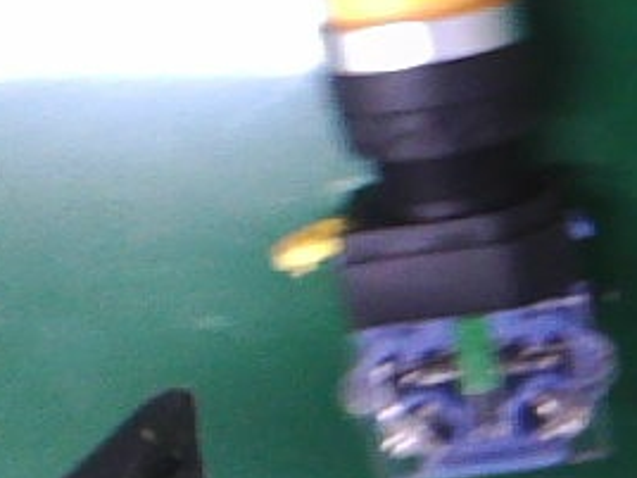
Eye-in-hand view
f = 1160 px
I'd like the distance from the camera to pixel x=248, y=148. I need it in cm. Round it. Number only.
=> 18
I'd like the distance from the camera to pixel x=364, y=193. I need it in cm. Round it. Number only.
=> 17
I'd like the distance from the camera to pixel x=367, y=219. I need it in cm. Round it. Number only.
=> 16
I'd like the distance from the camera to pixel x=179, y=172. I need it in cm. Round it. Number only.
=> 18
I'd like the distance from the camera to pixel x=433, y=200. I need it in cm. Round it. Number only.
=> 16
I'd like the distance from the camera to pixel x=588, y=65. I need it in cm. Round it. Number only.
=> 17
